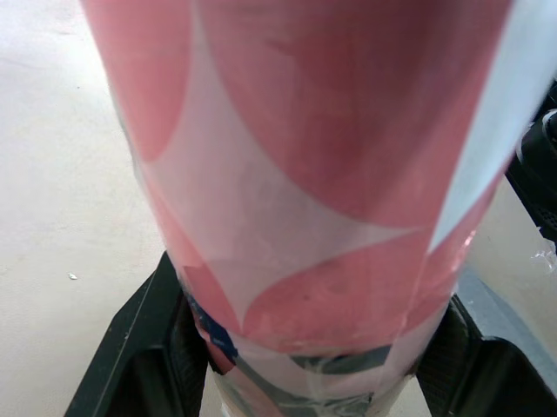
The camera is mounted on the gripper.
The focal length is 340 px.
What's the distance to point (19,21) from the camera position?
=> The range from the camera to point (19,21) is 17.1 centimetres.
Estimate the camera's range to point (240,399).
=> The distance from the camera to point (240,399) is 6.9 centimetres.
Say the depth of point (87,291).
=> From where the picture was taken, point (87,291) is about 10.6 centimetres away.
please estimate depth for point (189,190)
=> Relative to the camera, point (189,190) sits at a depth of 5.3 centimetres.
